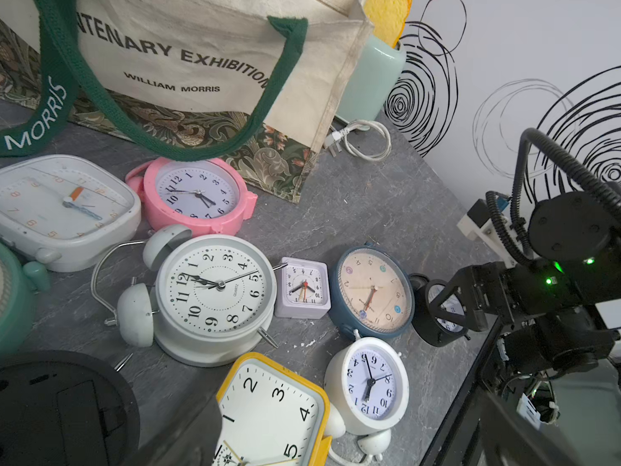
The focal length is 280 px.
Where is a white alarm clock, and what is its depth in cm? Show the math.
Pixel: (58, 208)
Endpoints: (25, 254), (84, 159)
Span in pixels = sqrt((84 - 25)^2 + (254 - 159)^2) = 112 px
Real span: about 9.9 cm
Depth = focal length * real span / span in pixels = 280 * 9.9 / 112 = 24.8 cm
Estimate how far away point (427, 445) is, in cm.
33.3
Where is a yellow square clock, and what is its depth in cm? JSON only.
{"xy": [271, 454], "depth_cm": 23.2}
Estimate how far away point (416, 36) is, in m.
0.706
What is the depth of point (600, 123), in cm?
54.0
